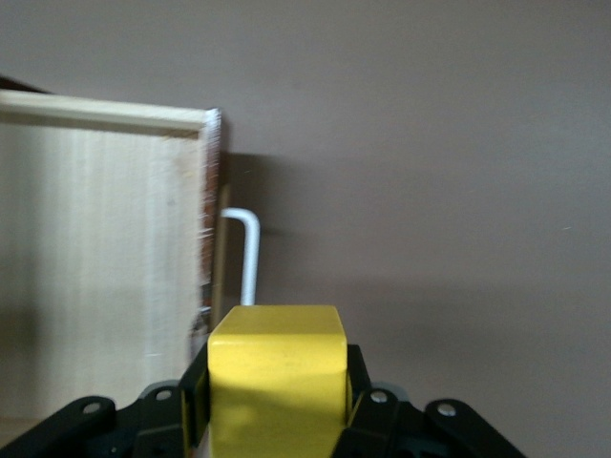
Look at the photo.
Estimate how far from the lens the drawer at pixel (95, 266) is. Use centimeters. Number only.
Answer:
36.2
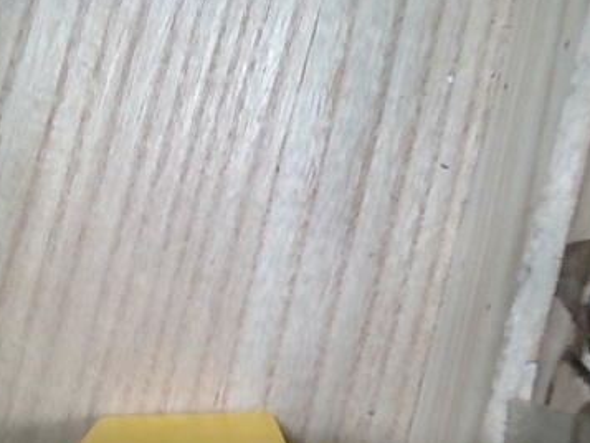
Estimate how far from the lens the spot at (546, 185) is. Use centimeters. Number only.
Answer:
18.1
